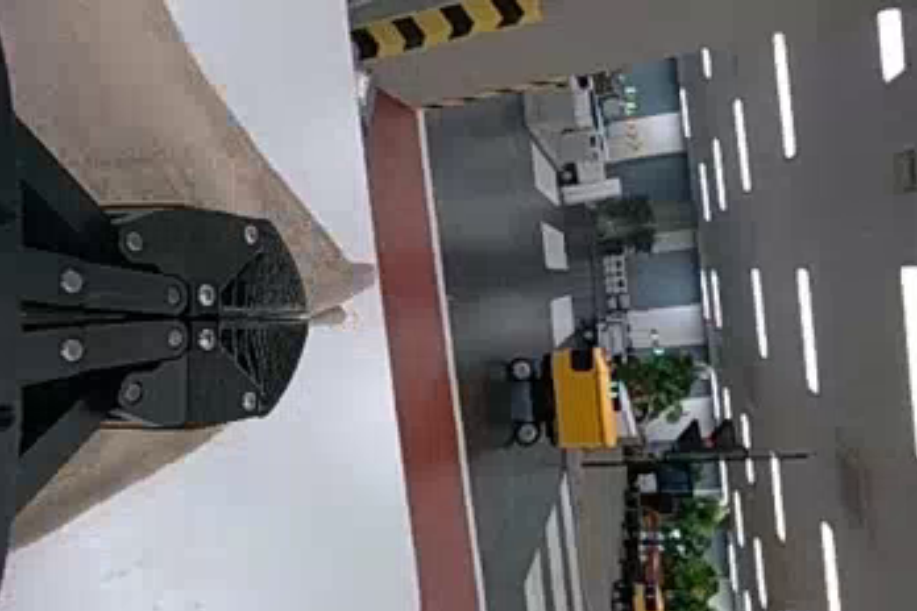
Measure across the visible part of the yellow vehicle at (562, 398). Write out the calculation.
Physical size ≈ 69.4 cm
Edge pixels: (559, 351), (566, 445)
Size in pixels = sqrt((566 - 559)^2 + (445 - 351)^2) = 94 px
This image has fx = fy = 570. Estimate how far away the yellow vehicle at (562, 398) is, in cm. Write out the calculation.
Depth = focal length * physical size / size in pixels = 570 * 69.4 / 94 = 420.8 cm
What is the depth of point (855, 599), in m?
5.378
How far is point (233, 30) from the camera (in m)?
0.371
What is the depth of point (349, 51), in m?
0.521
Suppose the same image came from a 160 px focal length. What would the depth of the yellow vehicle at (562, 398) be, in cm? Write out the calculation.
Depth = focal length * physical size / size in pixels = 160 * 69.4 / 94 = 118.1 cm
